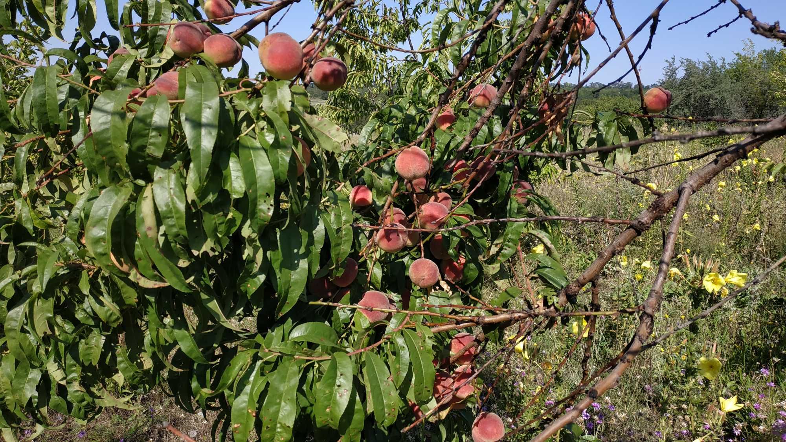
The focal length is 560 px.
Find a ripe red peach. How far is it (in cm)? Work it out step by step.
Pixel: (280, 56)
Edges: (268, 35), (294, 77)
Apparent span = √((294 - 268)² + (77 - 35)²) = 49 px
Physical span ≈ 6.2 cm
Distance from the camera = focal length · physical span / apparent span = 560 · 6.2 / 49 = 70.9 cm
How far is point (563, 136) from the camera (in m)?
0.943
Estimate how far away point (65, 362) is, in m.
0.739
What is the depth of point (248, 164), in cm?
55.7
